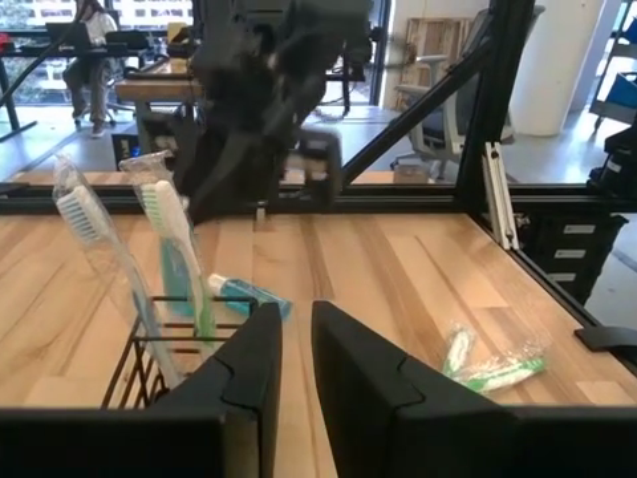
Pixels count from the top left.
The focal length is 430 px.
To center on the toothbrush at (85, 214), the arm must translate left.
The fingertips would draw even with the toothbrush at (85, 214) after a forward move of ten centimetres.
